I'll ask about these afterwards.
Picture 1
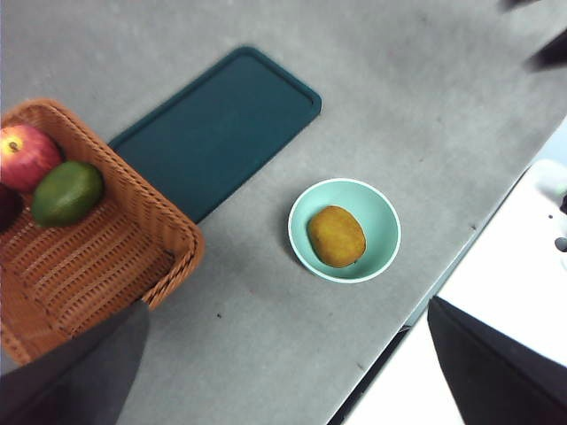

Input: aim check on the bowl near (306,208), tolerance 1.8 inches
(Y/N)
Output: N.
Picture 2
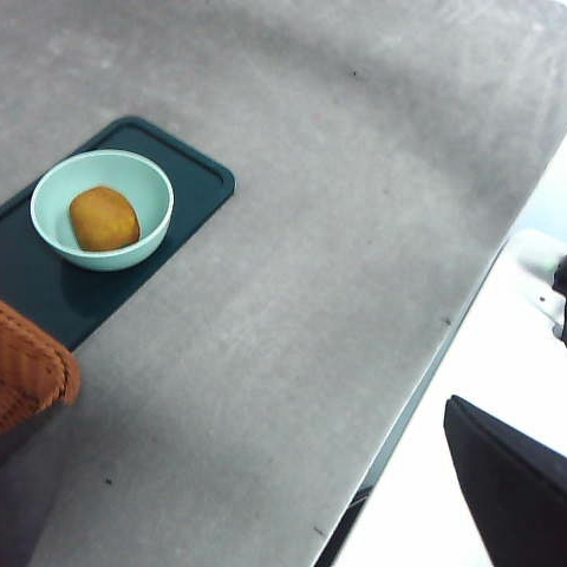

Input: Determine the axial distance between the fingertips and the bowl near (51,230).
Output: Projected onto the approach axis, the distance from the fingertips to the bowl near (51,230) comes to 14.4 inches.
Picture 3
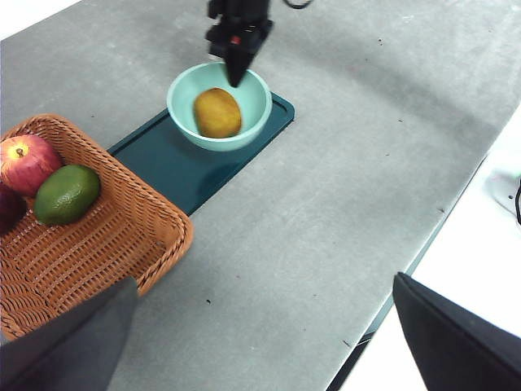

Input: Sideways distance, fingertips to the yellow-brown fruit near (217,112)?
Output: I need to move sideways to line up with the yellow-brown fruit near (217,112), and the move is 2.6 inches to the left.
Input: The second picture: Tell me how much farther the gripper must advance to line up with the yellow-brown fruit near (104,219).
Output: Ignoring sideways offset, the yellow-brown fruit near (104,219) is ahead of the fingertips along the gripper's pointing direction by 14.1 inches.
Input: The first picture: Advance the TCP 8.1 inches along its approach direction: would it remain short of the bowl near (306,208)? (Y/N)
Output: Y.
